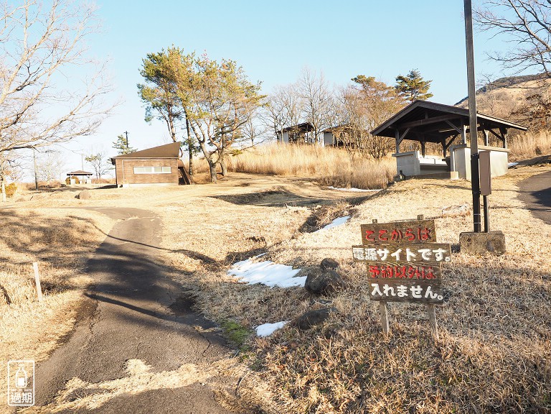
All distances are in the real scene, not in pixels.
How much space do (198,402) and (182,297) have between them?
4008 mm

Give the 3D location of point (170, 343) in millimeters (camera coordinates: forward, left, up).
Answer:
(5004, 1502, -1953)

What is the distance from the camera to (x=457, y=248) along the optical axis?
22.4 ft

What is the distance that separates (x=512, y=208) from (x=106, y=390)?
35.8 ft

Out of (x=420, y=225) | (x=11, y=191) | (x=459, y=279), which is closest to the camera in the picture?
(x=420, y=225)

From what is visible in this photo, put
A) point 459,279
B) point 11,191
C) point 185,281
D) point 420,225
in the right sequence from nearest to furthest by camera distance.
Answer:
point 420,225 < point 459,279 < point 185,281 < point 11,191

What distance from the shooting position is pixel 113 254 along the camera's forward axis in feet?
35.2

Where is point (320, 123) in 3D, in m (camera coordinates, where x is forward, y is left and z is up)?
(43.91, -5.62, 10.48)

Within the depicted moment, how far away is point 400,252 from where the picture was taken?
3.62 m

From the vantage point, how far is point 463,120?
14.7 meters

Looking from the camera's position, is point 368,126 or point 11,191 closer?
point 368,126

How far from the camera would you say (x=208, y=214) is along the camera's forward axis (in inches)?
678

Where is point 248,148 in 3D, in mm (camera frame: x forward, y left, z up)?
(36812, 2829, 6147)

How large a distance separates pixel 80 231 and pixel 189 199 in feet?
28.9

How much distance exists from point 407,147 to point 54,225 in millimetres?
29377

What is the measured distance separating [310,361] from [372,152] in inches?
1097

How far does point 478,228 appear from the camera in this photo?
667cm

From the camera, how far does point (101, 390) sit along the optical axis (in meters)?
3.87

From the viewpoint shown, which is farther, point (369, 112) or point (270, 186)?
point (369, 112)

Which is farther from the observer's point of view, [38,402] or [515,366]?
[38,402]

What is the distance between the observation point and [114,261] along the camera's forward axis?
10.0 metres

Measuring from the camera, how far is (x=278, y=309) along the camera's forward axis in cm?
558

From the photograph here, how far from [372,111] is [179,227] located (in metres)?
22.7
